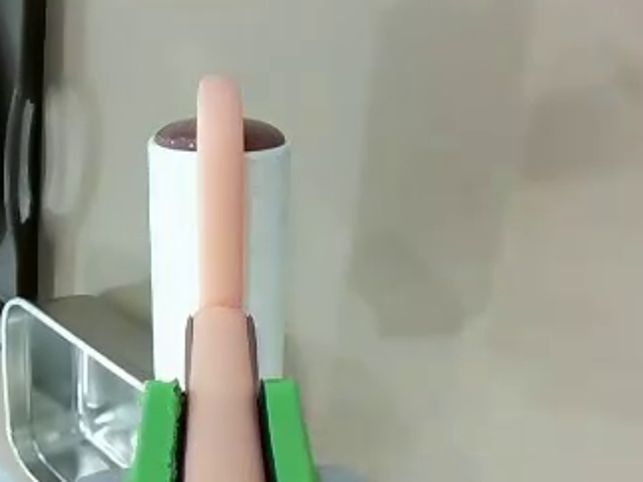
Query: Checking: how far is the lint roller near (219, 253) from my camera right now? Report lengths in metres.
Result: 0.170 metres
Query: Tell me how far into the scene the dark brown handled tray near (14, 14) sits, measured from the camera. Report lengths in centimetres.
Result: 44.0 centimetres
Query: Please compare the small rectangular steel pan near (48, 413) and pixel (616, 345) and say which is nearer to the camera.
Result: pixel (616, 345)
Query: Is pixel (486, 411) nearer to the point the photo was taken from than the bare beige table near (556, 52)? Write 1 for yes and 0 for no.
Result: 0
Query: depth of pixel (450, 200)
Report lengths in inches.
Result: 10.5 inches
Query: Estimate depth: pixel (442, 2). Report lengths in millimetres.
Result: 255 millimetres
